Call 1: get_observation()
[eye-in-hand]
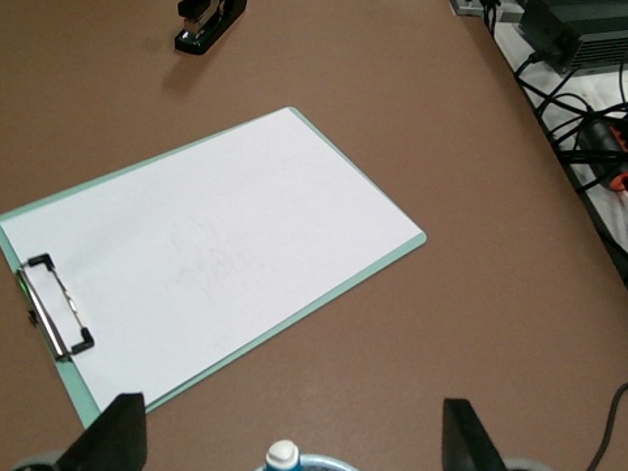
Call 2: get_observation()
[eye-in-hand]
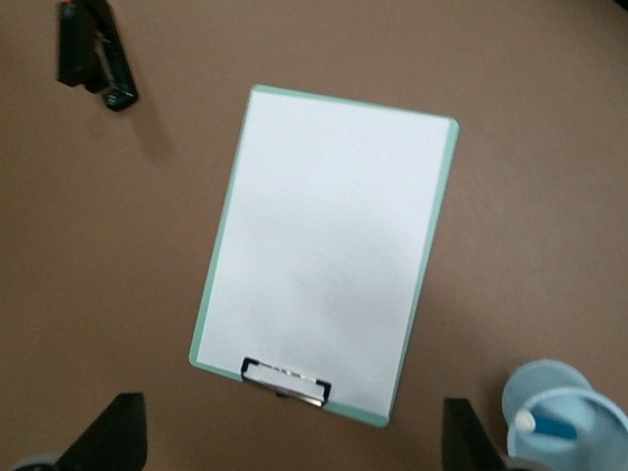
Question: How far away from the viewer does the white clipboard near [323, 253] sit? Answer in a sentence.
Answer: Measured from the camera, the white clipboard near [323, 253] is 51.6 centimeters away.

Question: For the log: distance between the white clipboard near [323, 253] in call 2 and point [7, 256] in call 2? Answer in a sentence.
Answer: A straight line from the white clipboard near [323, 253] in call 2 to point [7, 256] in call 2 would be 39.8 centimeters long.

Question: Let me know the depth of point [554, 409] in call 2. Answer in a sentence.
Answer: The camera depth at point [554, 409] in call 2 is 44.7 centimeters.

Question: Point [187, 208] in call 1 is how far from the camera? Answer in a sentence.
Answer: Relative to the camera, point [187, 208] in call 1 sits at a depth of 45.7 centimeters.

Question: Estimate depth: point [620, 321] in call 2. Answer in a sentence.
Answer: Relative to the camera, point [620, 321] in call 2 sits at a depth of 44.2 centimeters.

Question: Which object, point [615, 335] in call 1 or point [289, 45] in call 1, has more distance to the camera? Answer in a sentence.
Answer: Comparing point [289, 45] in call 1 and point [615, 335] in call 1, the more distant object is point [289, 45] in call 1.

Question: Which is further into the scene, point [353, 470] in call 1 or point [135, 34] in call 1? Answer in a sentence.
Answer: Between point [353, 470] in call 1 and point [135, 34] in call 1, the greater distance from the camera belongs to point [135, 34] in call 1.

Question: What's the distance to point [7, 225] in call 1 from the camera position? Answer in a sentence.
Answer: Along the camera's viewing axis, point [7, 225] in call 1 is 42.9 centimeters out.

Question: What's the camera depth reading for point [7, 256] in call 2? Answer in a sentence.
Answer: The distance between the camera and point [7, 256] in call 2 comes out to 62.4 centimeters.

